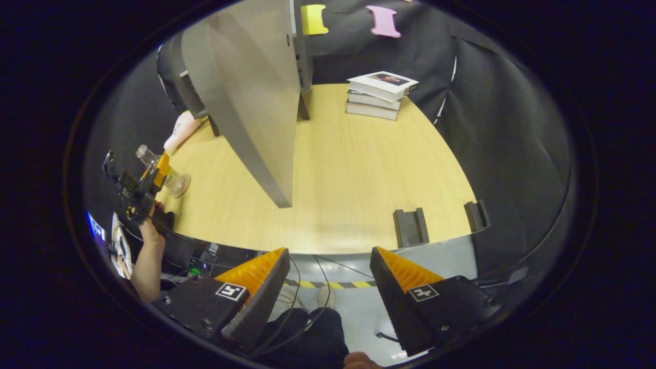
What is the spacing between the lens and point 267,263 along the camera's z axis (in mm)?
112

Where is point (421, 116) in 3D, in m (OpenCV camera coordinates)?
(0.313, -0.279, 0.444)

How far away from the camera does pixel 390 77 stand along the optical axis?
0.422m

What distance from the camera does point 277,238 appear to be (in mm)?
276

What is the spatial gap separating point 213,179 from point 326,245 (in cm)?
34.4

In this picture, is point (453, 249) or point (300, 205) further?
point (453, 249)

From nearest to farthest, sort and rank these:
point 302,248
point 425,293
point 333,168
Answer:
point 425,293, point 302,248, point 333,168

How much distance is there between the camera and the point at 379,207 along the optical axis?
29.6 centimetres

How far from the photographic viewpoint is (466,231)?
0.246 m

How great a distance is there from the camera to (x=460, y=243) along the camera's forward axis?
0.875 meters

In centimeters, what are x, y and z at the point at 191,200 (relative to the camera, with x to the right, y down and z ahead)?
(-37.5, 3.7, 33.0)

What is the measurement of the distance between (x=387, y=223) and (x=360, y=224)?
51mm

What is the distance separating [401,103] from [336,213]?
0.519 metres

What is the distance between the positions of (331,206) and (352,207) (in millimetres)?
40

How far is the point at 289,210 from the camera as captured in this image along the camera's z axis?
30.4 cm

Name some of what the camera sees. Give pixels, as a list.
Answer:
- open cabinet door (251, 97)

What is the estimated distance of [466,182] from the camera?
305 millimetres

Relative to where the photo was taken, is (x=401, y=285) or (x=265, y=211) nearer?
(x=401, y=285)
